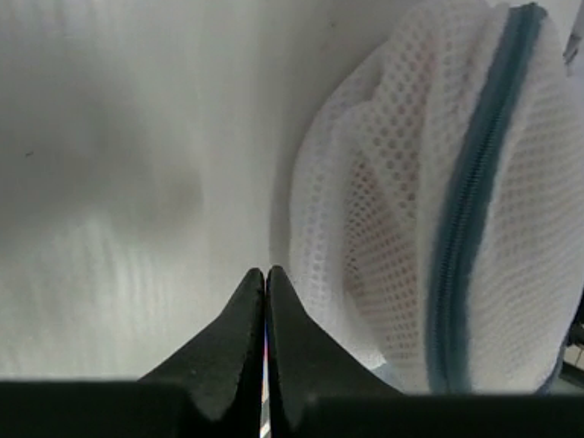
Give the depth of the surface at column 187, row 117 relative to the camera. 15 cm
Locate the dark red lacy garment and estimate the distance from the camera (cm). I can't find the dark red lacy garment in this picture.
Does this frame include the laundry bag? Yes
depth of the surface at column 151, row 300 17 cm
